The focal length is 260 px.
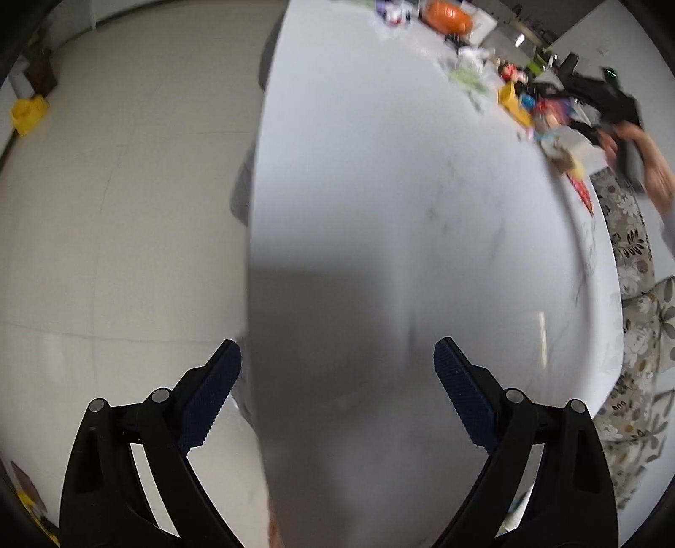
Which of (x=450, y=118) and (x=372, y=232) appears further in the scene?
(x=450, y=118)

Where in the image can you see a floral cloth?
(632, 291)

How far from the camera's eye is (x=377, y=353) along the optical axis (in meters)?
0.144

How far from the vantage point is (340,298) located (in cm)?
14.5

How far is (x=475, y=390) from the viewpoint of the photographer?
0.073m

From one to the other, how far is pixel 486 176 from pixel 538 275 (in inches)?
4.56

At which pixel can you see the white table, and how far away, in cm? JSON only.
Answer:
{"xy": [380, 190], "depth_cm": 17.0}

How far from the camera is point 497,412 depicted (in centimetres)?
6.1

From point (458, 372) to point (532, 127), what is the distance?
467mm

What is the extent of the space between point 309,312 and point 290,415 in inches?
2.29

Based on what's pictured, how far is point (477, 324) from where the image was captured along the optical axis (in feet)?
0.560

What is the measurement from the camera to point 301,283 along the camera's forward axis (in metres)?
0.140

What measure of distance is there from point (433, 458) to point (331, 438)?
7.9cm

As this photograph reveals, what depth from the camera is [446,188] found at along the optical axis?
191 mm

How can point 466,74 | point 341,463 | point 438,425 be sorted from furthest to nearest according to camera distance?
point 466,74 > point 438,425 > point 341,463

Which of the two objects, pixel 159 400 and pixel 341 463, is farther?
pixel 341 463

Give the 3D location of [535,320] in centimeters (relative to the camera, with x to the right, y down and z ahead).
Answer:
(19.0, 4.6, 19.6)

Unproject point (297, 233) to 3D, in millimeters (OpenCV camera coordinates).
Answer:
(-24, -23, 146)

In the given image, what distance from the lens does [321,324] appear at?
138 mm
